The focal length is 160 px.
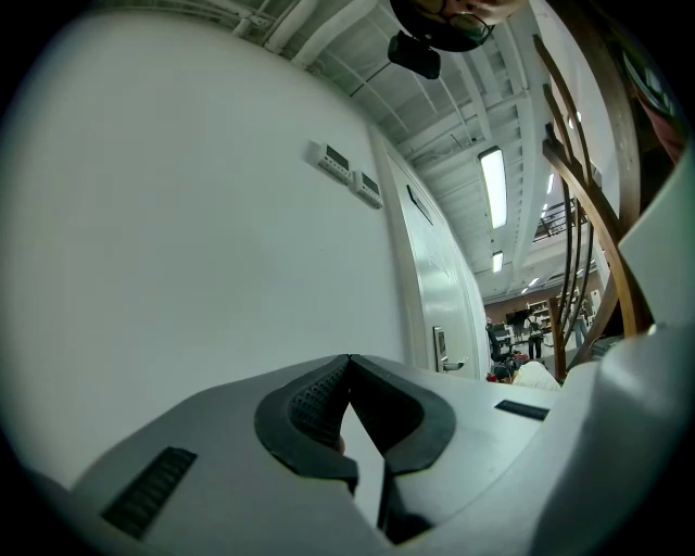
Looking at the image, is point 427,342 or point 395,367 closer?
point 395,367

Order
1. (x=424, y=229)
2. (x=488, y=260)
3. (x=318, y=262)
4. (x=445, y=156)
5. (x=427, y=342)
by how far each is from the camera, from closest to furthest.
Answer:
(x=318, y=262) < (x=427, y=342) < (x=424, y=229) < (x=445, y=156) < (x=488, y=260)

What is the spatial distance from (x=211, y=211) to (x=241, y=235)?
4.2 centimetres

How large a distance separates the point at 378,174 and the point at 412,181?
1.928ft

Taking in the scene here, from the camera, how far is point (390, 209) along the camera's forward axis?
0.473m

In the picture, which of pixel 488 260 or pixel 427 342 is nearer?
pixel 427 342

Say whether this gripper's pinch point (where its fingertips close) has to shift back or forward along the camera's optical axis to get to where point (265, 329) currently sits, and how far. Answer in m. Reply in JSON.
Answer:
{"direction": "forward", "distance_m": 0.039}

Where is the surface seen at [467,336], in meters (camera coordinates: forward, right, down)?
(0.930, 0.805, 0.399)

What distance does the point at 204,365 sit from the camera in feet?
0.331

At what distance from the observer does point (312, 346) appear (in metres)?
0.179

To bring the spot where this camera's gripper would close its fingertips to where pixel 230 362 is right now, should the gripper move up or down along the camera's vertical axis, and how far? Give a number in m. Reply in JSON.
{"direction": "down", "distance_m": 0.022}

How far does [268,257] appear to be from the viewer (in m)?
0.172

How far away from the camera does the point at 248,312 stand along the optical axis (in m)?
0.141

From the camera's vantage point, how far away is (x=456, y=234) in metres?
2.462

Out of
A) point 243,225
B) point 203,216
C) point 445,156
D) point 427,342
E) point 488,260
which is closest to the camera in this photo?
point 203,216

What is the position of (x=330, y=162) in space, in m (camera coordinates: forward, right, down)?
(0.294, -0.036, -0.235)

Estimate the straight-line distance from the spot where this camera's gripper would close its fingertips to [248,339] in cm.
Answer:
10.4

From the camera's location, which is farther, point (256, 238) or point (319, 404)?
point (256, 238)

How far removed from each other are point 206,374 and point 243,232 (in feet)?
0.465

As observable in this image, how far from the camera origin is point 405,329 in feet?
1.117

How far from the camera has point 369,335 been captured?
25.5 cm

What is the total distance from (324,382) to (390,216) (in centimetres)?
46.6

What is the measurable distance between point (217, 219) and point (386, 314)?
0.963ft

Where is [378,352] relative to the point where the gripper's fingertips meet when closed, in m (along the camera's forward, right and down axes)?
(0.148, 0.043, 0.073)

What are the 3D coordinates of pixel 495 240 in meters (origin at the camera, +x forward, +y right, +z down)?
(2.565, 2.920, -0.727)

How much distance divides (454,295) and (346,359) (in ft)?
3.207

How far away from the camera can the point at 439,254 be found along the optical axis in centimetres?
82.3
